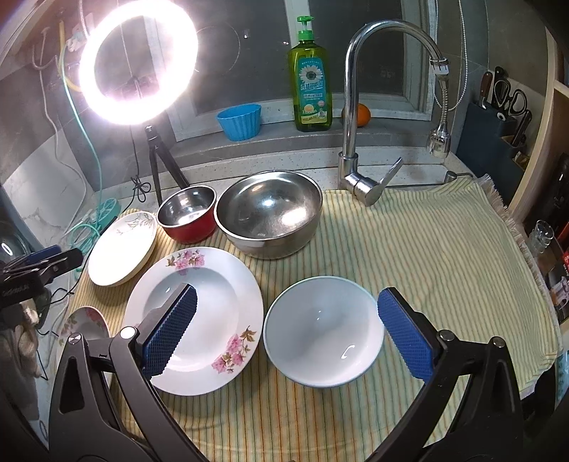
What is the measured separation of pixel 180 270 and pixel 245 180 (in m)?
0.168

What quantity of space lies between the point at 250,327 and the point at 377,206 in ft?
0.915

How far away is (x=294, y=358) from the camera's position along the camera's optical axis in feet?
0.610

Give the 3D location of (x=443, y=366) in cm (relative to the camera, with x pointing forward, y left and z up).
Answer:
(4.7, -5.2, -4.7)

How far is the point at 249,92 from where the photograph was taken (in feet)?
1.701

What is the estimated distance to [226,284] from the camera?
266mm

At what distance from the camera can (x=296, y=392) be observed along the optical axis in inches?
7.14

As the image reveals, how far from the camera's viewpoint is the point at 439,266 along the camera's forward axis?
10.23 inches

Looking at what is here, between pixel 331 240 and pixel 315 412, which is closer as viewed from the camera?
pixel 315 412

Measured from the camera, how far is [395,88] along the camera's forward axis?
0.525 metres

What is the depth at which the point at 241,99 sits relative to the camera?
0.529 metres

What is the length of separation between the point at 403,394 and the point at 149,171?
0.712 meters

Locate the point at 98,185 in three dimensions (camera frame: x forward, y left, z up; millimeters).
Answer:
(537, 636, 135)

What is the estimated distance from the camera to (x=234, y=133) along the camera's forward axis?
0.480m

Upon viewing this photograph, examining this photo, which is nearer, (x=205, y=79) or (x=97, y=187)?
(x=205, y=79)

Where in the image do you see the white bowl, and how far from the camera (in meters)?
(324, 331), 0.218 meters

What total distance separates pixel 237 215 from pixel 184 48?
316 millimetres

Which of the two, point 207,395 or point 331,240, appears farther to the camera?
point 331,240
